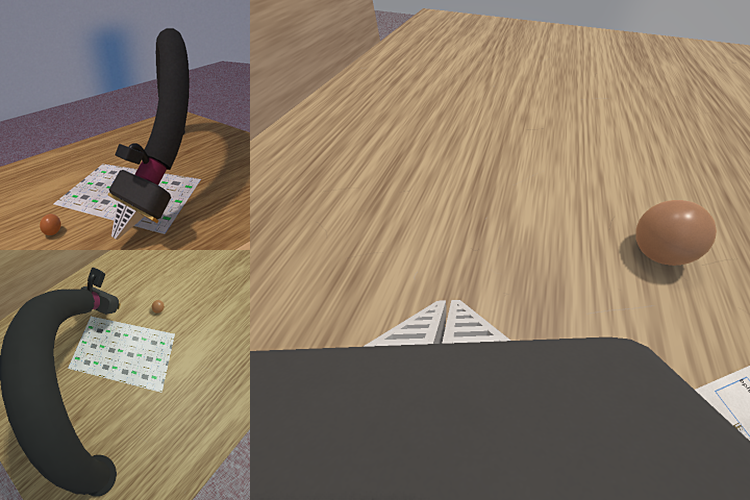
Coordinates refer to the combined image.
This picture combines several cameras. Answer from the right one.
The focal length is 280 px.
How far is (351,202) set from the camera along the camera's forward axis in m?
0.207

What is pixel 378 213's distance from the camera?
0.203 metres

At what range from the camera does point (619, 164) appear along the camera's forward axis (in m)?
0.275

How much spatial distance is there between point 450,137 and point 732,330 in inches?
10.50

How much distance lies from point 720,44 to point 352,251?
708 mm

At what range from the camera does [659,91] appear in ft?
1.272

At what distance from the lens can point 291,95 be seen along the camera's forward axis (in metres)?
0.399

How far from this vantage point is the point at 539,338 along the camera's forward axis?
16.1 centimetres

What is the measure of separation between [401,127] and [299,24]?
0.316 metres

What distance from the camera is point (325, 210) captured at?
0.653 feet

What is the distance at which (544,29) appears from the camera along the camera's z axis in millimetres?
516

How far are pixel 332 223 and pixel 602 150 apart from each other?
0.256 meters

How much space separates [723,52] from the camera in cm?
50.7

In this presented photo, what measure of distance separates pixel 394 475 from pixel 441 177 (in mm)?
226

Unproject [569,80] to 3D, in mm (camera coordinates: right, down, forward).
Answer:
(91, -229, 385)

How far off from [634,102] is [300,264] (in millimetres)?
401

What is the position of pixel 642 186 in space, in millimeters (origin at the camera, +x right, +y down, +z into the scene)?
(125, -57, 258)

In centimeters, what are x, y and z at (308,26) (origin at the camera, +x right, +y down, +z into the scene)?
(-30.2, -35.4, 40.8)

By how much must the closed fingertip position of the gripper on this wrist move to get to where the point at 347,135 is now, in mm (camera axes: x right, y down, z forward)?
(-126, -141, 124)
